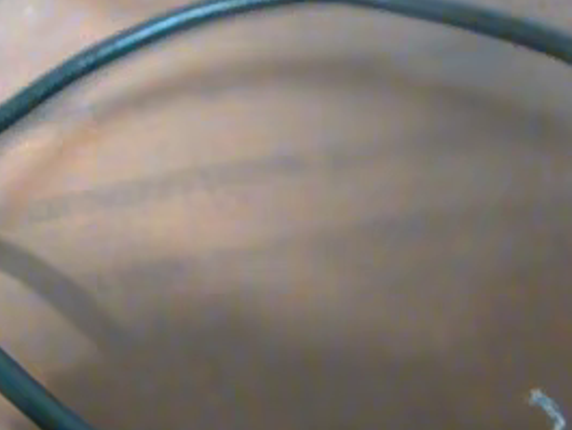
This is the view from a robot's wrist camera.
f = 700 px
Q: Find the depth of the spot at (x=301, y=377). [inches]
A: roughly 4.4 in
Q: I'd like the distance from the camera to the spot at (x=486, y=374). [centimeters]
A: roughly 10.8 cm
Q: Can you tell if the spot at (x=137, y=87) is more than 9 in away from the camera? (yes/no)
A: no
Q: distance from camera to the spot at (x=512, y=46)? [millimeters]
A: roughly 136 mm
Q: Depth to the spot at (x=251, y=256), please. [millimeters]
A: roughly 123 mm
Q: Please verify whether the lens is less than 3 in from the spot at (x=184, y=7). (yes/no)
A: no
